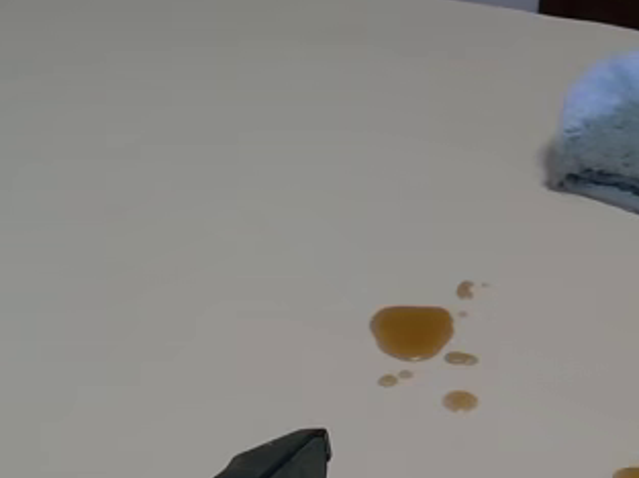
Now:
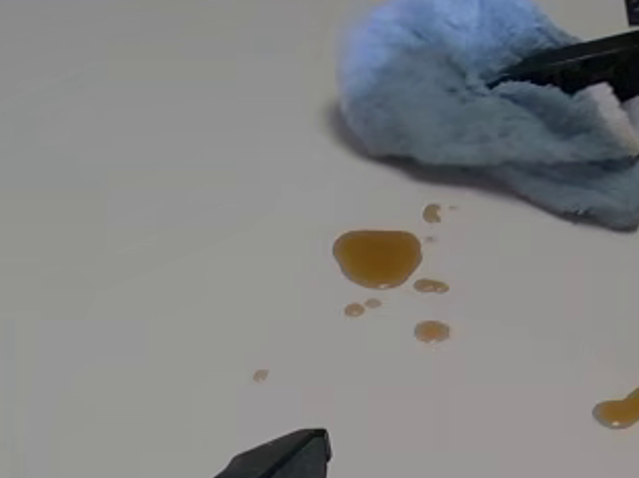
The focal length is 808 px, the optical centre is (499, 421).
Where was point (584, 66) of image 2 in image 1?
moved
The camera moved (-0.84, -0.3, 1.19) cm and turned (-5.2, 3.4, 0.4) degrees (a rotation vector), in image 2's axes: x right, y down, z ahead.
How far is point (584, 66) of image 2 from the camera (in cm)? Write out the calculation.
Match in image 1: it moved, so can't triangulate
Depth ≈ 33.5 cm
